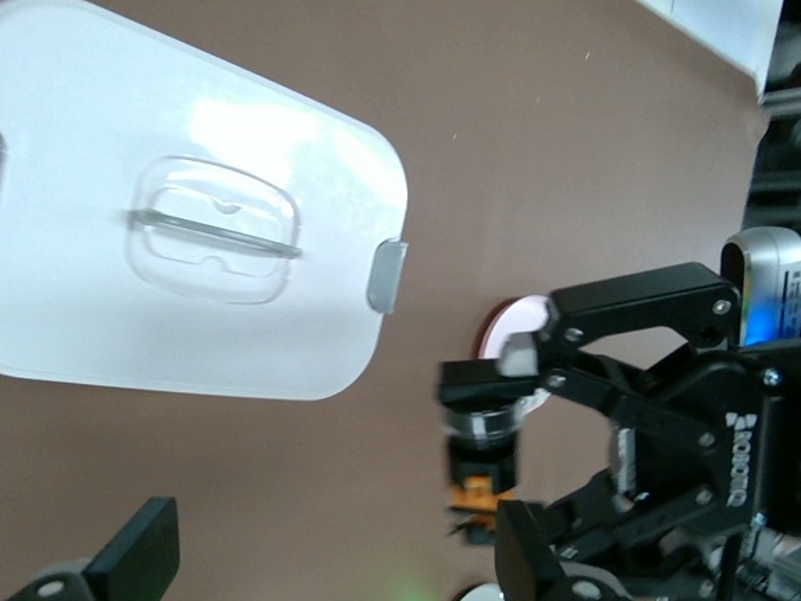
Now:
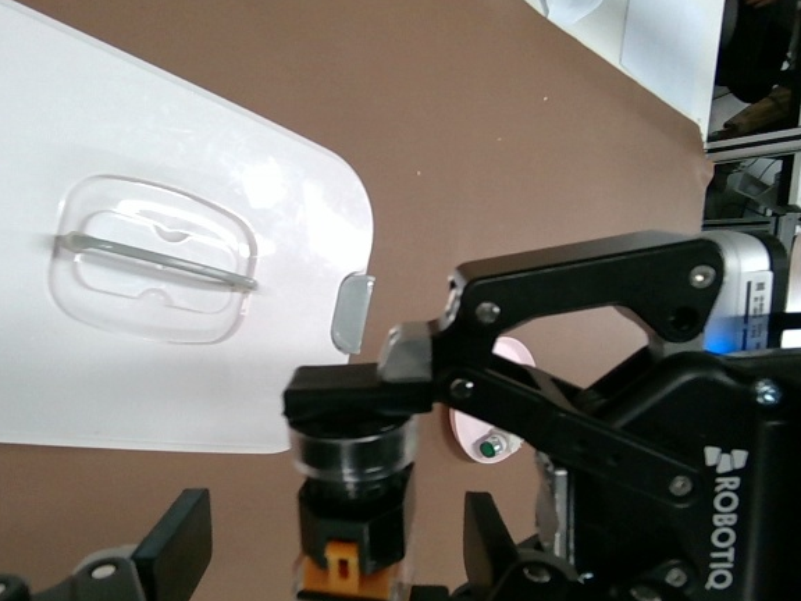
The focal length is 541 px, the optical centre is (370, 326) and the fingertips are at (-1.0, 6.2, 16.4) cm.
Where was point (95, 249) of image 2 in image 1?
[163, 223]
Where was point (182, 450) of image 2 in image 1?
[235, 395]
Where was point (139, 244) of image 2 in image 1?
[200, 218]
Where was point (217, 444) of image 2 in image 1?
[265, 391]
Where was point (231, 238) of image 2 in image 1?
[278, 210]
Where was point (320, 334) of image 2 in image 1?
[356, 296]
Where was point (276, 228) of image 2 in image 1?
[317, 200]
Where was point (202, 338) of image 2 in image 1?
[253, 299]
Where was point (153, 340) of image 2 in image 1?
[212, 300]
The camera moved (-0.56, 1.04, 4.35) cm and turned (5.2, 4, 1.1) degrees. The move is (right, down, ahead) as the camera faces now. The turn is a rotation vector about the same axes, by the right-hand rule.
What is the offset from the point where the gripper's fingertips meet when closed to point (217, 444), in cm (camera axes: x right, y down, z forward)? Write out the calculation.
Match in image 1: (265, 391)
Lens distortion: small
Corrected for the turn = (265, 391) rotated by (-5.2, -4, -1.1) degrees = (225, 445)
Parallax in x = 225 - 217 = 8 px, too small to triangulate
Estimated depth: about 37.4 cm
Right of the camera = (x - centre x) * depth / focal length = (217 - 370) * 37.4 / 541 = -10.6 cm
Down from the camera = (y - centre y) * depth / focal length = (444 - 326) * 37.4 / 541 = 8.2 cm
From the fingertips = (right, down, depth) - fingertips = (-10.6, 8.2, 37.4) - (-1.0, 6.2, 16.4) = (-9.6, 2.0, 21.0) cm
Is that point where the fingertips would close? no
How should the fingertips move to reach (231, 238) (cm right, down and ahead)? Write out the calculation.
Match in image 1: (278, 210)
Lens distortion: small
Corrected for the turn = (278, 210) rotated by (-5.2, -4, -1.1) degrees = (239, 261)
Parallax in y = 261 - 238 = 23 px
Pixels from centre = 261 - 326 = -65 px
Depth = (focal length * move down - pixels from centre * move ahead) / parallax = (541 * 1.04 - (-65) * 4.35) / 23 = (562.64 - (-282.75)) / 23 = 845.39 / 23 = 36.8 cm
Right of the camera = (x - centre x) * depth / focal length = (231 - 370) * 36.8 / 541 = -9.5 cm
Down from the camera = (y - centre y) * depth / focal length = (238 - 326) * 36.8 / 541 = -6.0 cm
From the fingertips = (right, down, depth) - fingertips = (-9.5, -6.0, 36.8) - (-1.0, 6.2, 16.4) = (-8.5, -12.2, 20.4) cm
Is that point where the fingertips would close? no
